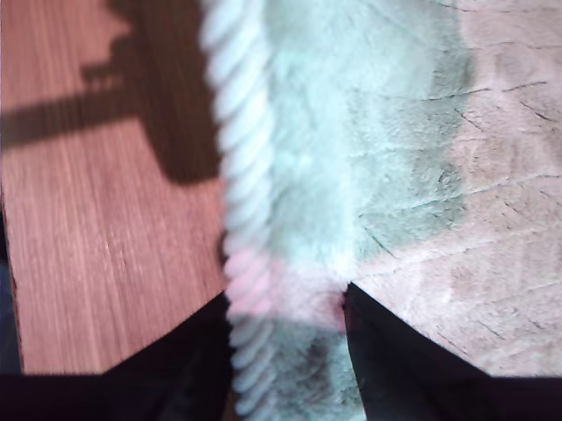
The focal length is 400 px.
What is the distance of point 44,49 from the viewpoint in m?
0.143

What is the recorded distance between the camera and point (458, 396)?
0.204ft

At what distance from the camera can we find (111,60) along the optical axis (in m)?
0.147

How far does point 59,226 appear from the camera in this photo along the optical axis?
0.129 metres

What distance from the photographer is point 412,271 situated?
0.143m

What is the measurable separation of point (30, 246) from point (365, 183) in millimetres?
114

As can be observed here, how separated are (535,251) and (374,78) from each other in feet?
0.306

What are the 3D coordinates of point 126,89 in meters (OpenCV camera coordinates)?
(-0.058, -0.045, 0.146)

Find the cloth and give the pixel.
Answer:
(395, 131)

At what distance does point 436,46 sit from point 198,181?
118mm

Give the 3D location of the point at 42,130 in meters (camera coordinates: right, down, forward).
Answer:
(-0.083, -0.028, 0.136)

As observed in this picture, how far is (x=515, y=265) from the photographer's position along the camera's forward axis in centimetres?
15.3

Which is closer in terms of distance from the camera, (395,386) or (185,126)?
(395,386)

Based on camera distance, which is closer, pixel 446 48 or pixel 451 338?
pixel 451 338

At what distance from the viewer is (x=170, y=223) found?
0.447ft

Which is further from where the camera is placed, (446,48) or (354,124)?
(446,48)

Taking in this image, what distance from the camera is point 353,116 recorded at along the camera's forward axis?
0.501 feet

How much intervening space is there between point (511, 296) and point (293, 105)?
10.8 centimetres
